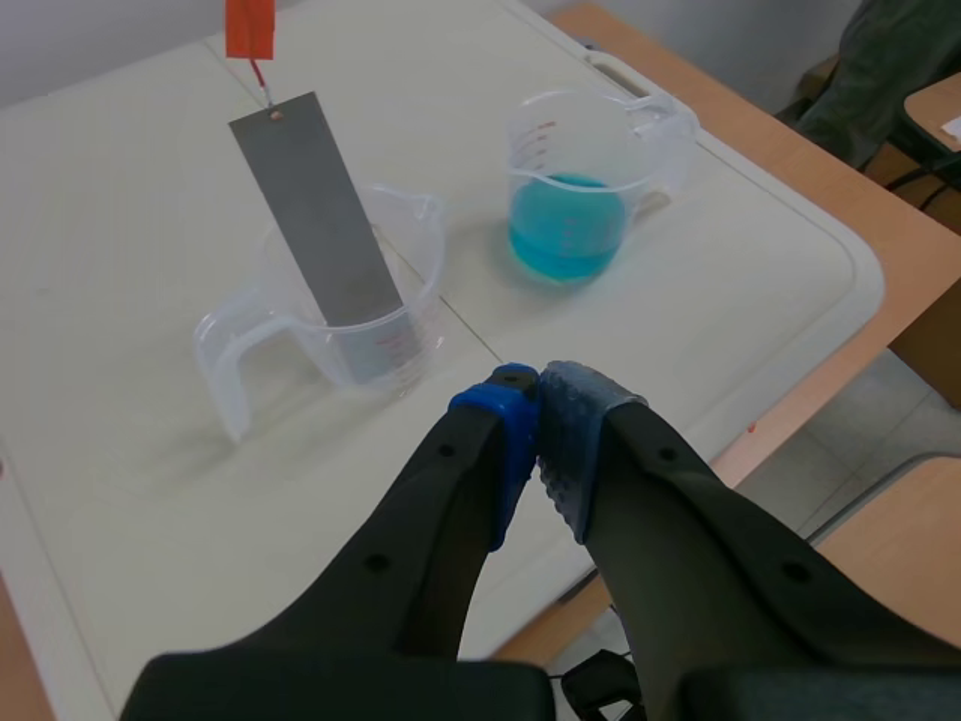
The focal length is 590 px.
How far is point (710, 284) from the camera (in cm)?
39.3
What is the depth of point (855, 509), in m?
0.535
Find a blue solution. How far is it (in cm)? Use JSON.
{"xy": [565, 232], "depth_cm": 35.1}
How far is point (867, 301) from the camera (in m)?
0.388
